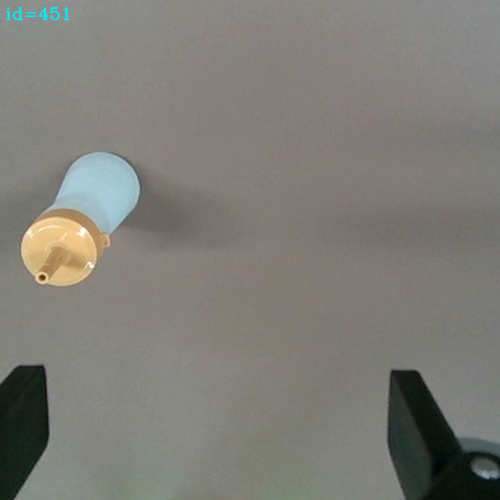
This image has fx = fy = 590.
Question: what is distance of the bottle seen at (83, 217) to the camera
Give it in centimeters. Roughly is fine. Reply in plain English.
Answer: About 42 centimetres from the camera.

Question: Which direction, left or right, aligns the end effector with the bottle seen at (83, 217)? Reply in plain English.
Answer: Left.

